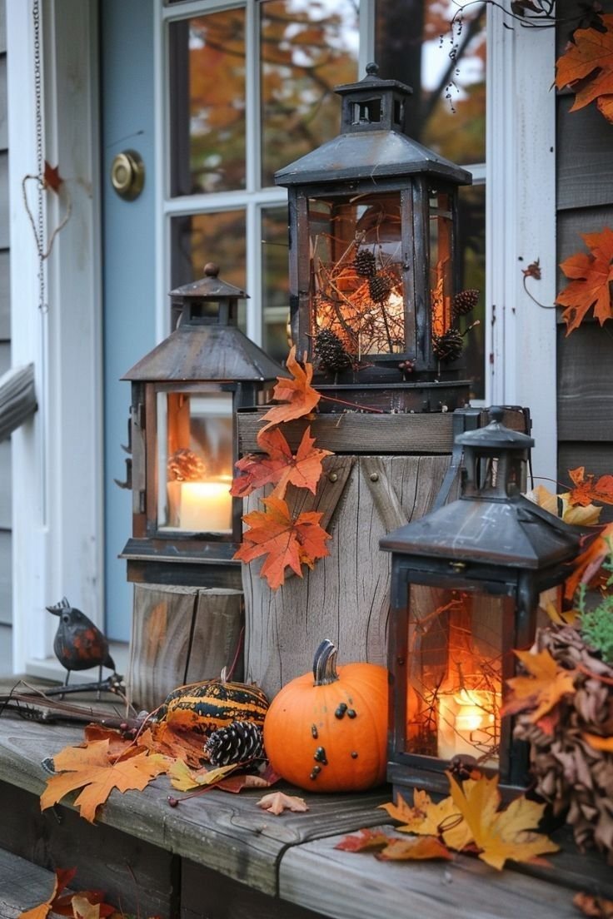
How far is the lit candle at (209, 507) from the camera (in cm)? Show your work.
Opposite edges: (179, 507), (232, 507)
True span ~ 11.4 cm
Span in pixels = 232 - 179 = 53 px
Focal length ~ 1120 px
Distance from the camera = focal length * true span / span in pixels = 1120 * 11.4 / 53 = 240.9 cm
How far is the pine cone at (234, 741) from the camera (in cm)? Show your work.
Opposite edges: (203, 747), (263, 747)
True span ~ 10.9 cm
Span in pixels = 263 - 203 = 60 px
Distance from the camera = focal length * true span / span in pixels = 1120 * 10.9 / 60 = 203.5 cm
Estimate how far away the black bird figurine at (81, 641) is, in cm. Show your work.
Opposite edges: (46, 608), (114, 672)
True span ~ 21.3 cm
Span in pixels = sqrt((114 - 46)**2 + (672 - 608)**2) = 93 px
Distance from the camera = focal length * true span / span in pixels = 1120 * 21.3 / 93 = 256.5 cm
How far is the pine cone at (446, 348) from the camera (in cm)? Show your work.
Opposite edges: (448, 329), (448, 363)
True span ~ 6.5 cm
Span in pixels = 363 - 329 = 34 px
Distance from the camera = focal length * true span / span in pixels = 1120 * 6.5 / 34 = 214.1 cm
